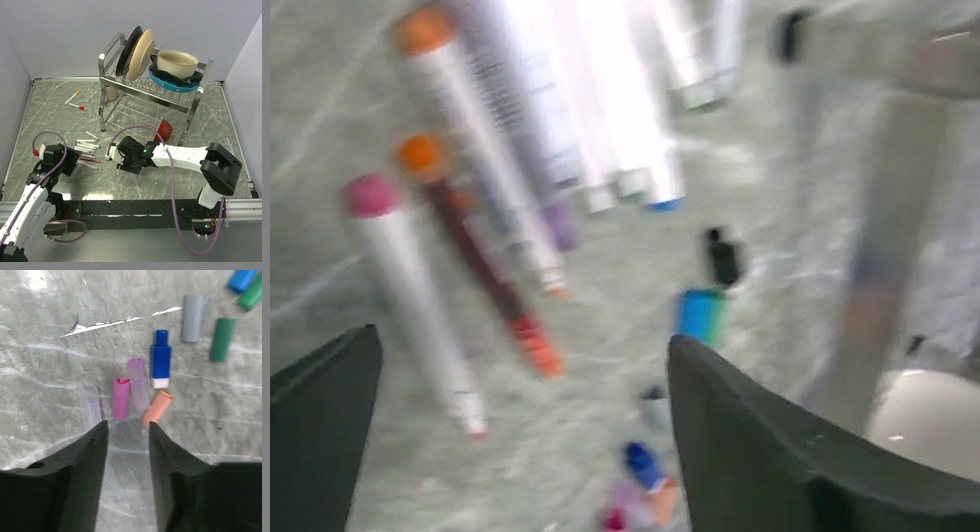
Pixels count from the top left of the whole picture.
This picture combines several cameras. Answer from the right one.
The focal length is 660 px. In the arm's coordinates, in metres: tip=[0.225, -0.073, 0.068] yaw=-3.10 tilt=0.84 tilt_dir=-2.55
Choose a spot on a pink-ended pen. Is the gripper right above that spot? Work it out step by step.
Pink-ended pen: at (408, 298)
Spot straight below the gripper: (387, 259)
Error right in the picture ≈ 0.007 m
Error up in the picture ≈ -0.016 m
Picture right, in the arm's axes = (cos(yaw), sin(yaw)) = (cos(-3.10), sin(-3.10)) = (-0.999, -0.042)
Picture up, in the arm's axes = (-sin(yaw), cos(yaw)) = (0.042, -0.999)
Move = error right × picture right + error up × picture up = 0.007 × (-0.999, -0.042) + (-0.016) × (0.042, -0.999) = (-0.008, 0.016) m
Target = tip + move = (0.225, -0.073) + (-0.008, 0.016) = (0.217, -0.057) m
Distance to move = √((-0.008)² + 0.016²) = 0.018 m
Lined up (within 0.02 m)? 0.018 < 0.02, so yes
